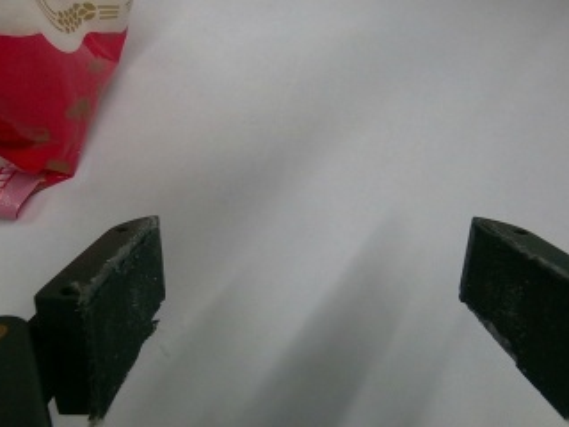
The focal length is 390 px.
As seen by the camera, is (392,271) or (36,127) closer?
(36,127)

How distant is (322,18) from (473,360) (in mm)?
183

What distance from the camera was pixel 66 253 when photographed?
135mm

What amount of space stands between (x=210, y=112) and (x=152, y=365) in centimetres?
10.7

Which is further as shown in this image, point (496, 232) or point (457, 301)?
point (457, 301)

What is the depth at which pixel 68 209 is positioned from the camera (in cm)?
14.3

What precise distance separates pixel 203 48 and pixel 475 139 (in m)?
0.140

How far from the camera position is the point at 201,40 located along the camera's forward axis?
19.5cm

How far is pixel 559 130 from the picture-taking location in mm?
192

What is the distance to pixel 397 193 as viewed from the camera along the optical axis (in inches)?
6.46

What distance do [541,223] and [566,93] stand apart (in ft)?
0.292

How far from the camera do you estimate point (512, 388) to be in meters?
0.131

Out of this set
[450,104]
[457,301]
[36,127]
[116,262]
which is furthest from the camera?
[450,104]

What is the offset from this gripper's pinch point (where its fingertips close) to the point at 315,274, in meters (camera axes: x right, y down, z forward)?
(0.003, 0.015, 0.029)

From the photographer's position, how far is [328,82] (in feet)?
0.623

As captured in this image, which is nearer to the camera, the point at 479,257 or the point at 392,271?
the point at 479,257

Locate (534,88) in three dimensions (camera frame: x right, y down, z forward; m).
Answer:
(0.132, -0.066, 0.205)

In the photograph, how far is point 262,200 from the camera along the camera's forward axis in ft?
0.509

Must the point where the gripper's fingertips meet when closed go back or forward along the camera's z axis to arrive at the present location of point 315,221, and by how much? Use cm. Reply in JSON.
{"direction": "forward", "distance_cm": 4.0}

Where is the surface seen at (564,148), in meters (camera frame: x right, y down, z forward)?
(0.135, -0.031, 0.187)

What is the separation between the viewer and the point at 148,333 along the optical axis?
9.0cm

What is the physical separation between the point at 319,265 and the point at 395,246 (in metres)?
0.032

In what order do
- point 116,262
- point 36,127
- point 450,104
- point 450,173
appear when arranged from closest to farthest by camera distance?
point 116,262
point 36,127
point 450,173
point 450,104

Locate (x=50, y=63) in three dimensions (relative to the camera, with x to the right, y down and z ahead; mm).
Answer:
(-69, -44, 112)

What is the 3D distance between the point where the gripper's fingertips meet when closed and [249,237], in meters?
0.039

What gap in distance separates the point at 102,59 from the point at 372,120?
0.118m

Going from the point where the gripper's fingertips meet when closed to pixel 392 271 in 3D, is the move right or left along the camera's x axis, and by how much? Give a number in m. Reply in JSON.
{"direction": "right", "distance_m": 0.033}
